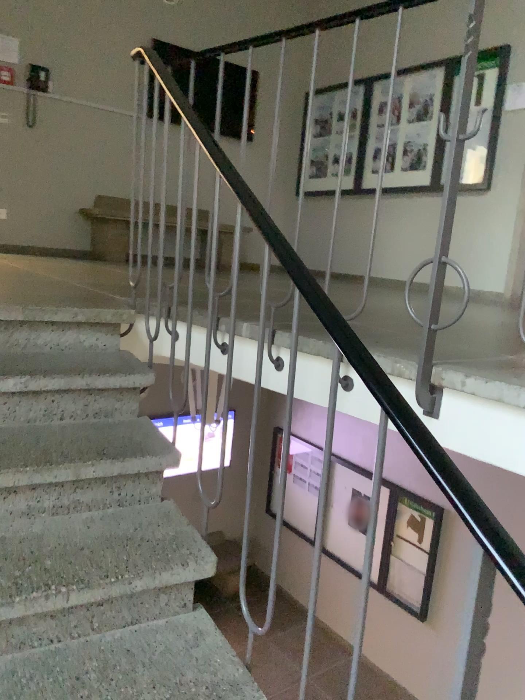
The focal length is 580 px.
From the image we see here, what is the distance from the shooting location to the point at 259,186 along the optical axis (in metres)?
1.87

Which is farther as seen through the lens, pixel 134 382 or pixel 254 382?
pixel 134 382

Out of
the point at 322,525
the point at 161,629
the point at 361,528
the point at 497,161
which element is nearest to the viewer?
the point at 361,528

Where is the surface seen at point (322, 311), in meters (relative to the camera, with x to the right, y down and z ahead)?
(0.12, -0.06, 1.14)

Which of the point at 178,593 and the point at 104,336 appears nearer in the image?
the point at 178,593

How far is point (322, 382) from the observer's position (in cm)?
182

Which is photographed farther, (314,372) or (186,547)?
(314,372)

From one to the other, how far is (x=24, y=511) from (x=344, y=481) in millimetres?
939

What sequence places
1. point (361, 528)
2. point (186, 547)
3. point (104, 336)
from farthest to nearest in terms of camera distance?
point (104, 336), point (186, 547), point (361, 528)

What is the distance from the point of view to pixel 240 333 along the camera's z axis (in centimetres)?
206

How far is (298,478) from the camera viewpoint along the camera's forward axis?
119cm

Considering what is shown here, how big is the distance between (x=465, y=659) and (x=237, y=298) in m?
1.56

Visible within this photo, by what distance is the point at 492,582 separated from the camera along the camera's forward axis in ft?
2.57

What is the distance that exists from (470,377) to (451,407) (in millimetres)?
93

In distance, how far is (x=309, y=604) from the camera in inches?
44.4

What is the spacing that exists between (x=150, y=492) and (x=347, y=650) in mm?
750

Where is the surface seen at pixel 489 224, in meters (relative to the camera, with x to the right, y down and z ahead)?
(1.89, -0.98, 4.83)

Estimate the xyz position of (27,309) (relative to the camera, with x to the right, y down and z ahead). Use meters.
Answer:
(-0.82, -0.12, 2.05)

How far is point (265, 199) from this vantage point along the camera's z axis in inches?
74.7

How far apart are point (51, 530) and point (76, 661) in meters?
0.33

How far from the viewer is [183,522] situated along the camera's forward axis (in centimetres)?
161

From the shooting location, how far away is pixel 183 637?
1.37 meters

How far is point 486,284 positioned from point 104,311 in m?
3.63
